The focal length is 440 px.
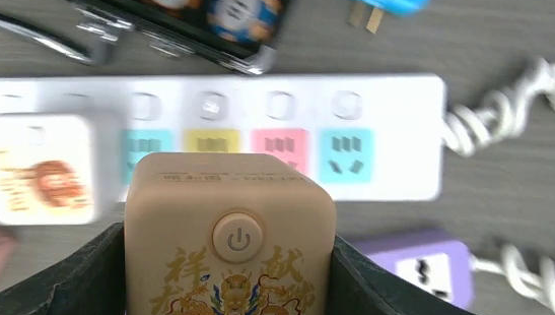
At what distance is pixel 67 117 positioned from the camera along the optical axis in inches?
8.12

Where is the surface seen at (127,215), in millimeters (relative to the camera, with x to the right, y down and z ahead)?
(-38, 15, 108)

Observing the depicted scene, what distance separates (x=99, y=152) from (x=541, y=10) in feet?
0.985

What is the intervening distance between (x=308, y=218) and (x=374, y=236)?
0.708 feet

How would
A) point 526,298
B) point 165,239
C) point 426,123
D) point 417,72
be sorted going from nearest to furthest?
point 165,239 < point 426,123 < point 417,72 < point 526,298

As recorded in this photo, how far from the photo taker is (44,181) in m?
0.207

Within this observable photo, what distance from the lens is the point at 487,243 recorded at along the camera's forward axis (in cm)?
32.8

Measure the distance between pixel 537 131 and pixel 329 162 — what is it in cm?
15.6

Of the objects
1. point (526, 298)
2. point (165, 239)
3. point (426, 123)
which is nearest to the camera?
point (165, 239)

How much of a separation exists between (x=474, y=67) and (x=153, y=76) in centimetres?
21.8

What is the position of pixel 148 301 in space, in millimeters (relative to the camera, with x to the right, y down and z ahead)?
(-34, 38, 110)

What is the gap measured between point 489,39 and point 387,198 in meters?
0.132

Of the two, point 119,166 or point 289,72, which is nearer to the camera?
point 119,166

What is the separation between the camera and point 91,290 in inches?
3.81

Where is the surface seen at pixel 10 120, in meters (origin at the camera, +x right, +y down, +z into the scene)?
(-0.130, -0.018, 0.203)

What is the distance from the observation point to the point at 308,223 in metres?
0.116

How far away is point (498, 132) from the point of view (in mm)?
291

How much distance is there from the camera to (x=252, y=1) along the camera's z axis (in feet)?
0.882

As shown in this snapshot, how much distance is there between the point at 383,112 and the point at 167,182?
0.197 meters

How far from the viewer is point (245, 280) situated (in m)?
0.114

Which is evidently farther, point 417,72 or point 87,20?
point 417,72

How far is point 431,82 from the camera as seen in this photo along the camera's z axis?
11.15 inches

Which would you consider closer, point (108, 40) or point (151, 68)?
point (108, 40)
